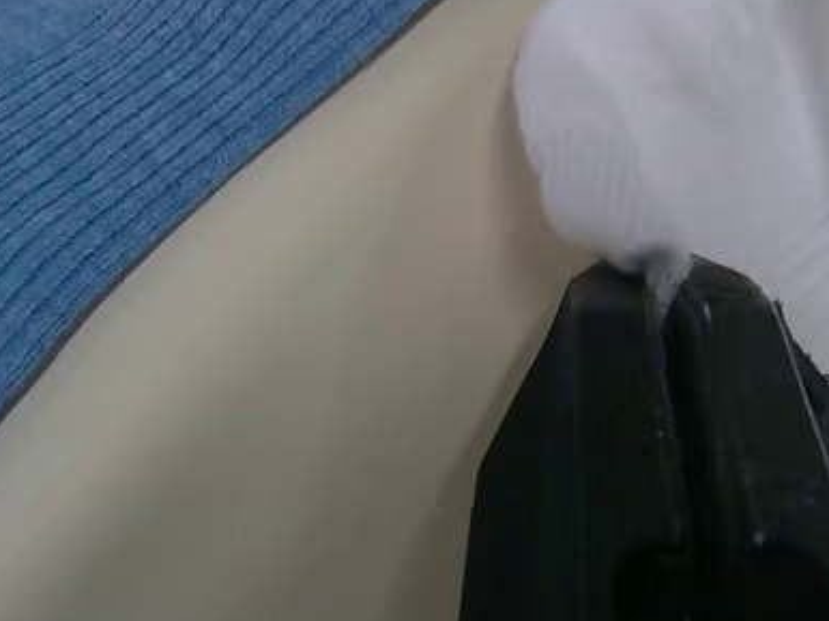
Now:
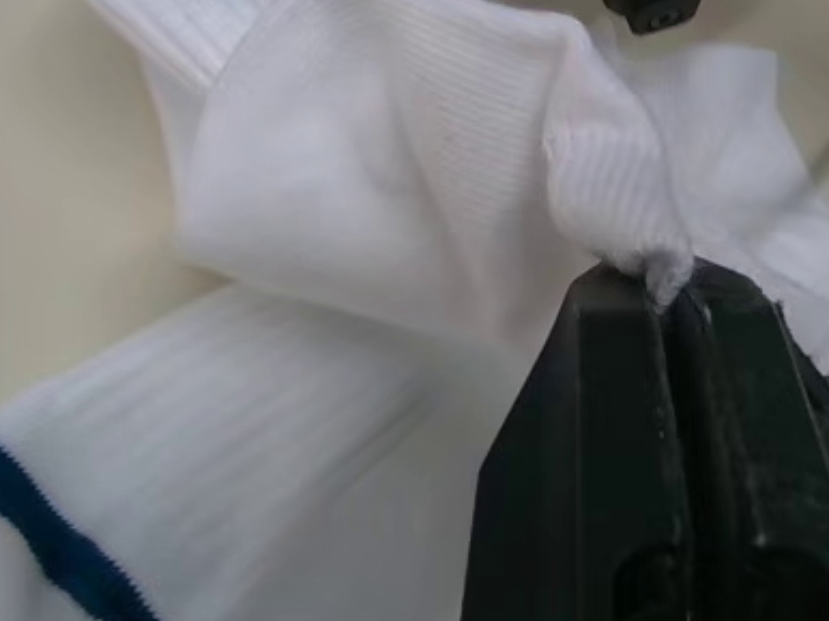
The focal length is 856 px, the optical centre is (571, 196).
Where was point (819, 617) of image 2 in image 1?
on the gripper
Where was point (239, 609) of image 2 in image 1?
out of view
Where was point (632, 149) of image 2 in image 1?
moved
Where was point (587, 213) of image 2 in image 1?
moved
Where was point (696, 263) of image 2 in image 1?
on the gripper
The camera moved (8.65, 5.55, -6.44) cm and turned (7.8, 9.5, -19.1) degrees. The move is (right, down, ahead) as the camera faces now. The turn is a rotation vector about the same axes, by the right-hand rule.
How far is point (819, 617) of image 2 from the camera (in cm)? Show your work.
Same point in image 1: it moves with the camera, so can't triangulate
Depth by eye ≈ 5.6 cm
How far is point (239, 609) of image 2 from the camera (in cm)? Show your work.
Same point in image 1: out of view, so can't triangulate
Depth by eye ≈ 12.2 cm
